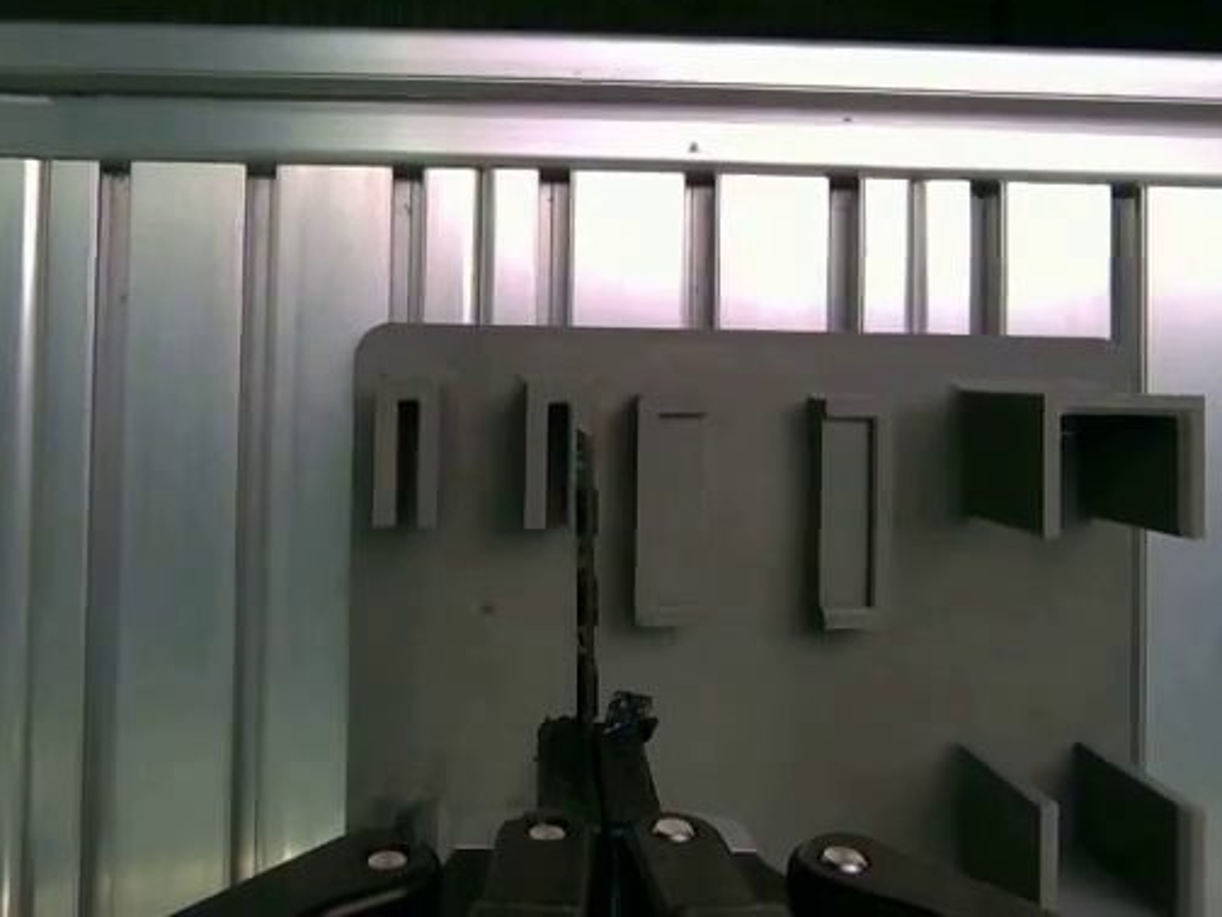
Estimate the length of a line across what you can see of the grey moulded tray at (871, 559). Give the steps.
True span: about 20.8 cm
Edges: (353, 609), (1134, 627)
Span in the image = sqrt((1134 - 353)^2 + (627 - 609)^2) = 781 px
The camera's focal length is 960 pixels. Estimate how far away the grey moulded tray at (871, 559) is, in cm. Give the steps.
Distance = focal length * true span / span in the image = 960 * 20.8 / 781 = 25.6 cm
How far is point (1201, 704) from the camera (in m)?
0.259
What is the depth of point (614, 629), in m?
0.250
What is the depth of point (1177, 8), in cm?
105.8
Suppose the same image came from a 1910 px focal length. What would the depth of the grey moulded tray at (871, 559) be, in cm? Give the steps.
Distance = focal length * true span / span in the image = 1910 * 20.8 / 781 = 50.9 cm
